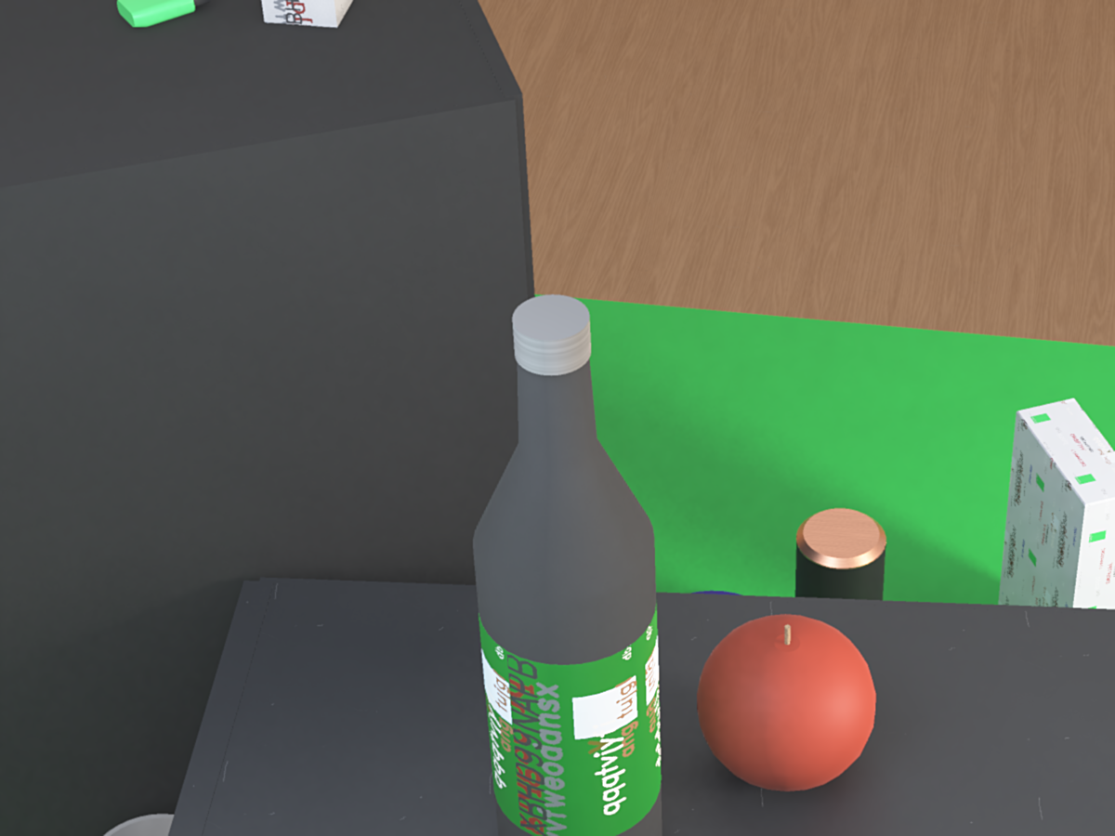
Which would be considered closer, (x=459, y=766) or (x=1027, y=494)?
(x=459, y=766)

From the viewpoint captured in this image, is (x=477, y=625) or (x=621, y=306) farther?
(x=621, y=306)

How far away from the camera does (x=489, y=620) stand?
101.7 centimetres

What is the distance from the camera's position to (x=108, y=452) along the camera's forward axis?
1219 mm

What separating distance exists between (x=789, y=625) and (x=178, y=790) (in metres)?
0.429

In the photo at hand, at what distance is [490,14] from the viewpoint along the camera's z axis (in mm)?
4153

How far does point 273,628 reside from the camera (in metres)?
1.252

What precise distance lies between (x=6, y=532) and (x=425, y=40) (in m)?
0.327

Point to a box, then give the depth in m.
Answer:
(1059, 512), 1.436 m

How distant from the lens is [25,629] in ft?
4.180

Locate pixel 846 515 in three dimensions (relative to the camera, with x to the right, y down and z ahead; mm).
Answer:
(173, 59, 1457)

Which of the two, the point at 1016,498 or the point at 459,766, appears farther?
the point at 1016,498

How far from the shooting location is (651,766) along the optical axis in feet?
3.532

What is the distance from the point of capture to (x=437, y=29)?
121.0 cm

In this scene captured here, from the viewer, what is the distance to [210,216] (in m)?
1.151

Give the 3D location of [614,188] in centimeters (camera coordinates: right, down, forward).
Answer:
(8.7, -35.1, 371.4)

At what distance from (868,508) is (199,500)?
574 millimetres

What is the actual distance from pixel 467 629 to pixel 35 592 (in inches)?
8.89
